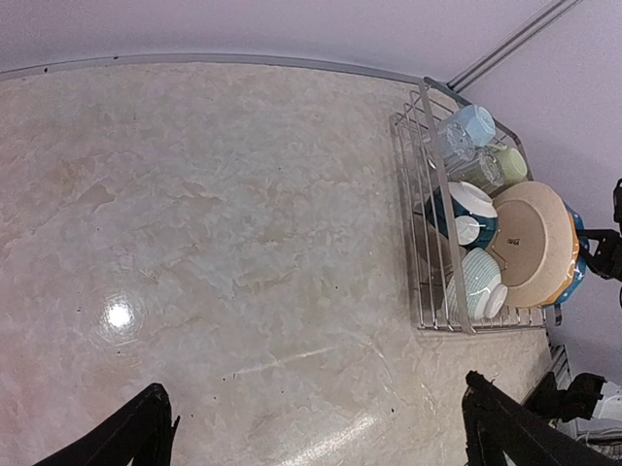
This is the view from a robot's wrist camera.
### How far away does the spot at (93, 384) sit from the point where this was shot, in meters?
Looks like 0.256 meters.

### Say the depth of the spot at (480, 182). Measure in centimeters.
About 50.1 centimeters from the camera.

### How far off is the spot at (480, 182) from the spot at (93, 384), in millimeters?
About 579 millimeters.

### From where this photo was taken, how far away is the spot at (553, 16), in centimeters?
It's 53.2 centimeters away.

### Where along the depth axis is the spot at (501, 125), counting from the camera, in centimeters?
Depth: 59.8 centimeters.

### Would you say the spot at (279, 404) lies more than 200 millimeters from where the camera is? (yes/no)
Yes

